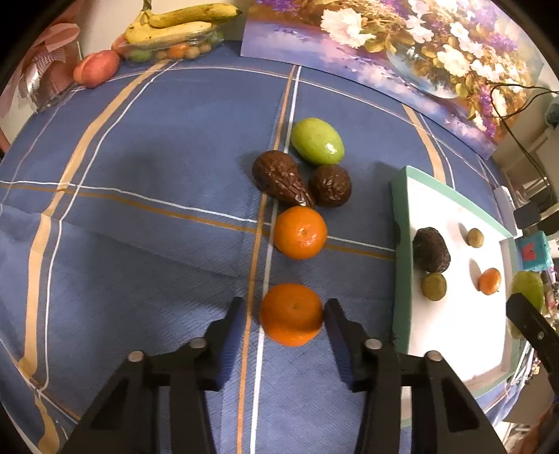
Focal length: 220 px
Of the spot at (418, 352) and the spot at (355, 372), the one nearer the lens is the spot at (355, 372).
From the spot at (137, 264) to the spot at (278, 71) it is 0.294 m.
The range from the camera to the spot at (402, 285) is 0.145 m.
Between the spot at (174, 186) and the spot at (278, 71), the lens is nearest to the spot at (174, 186).
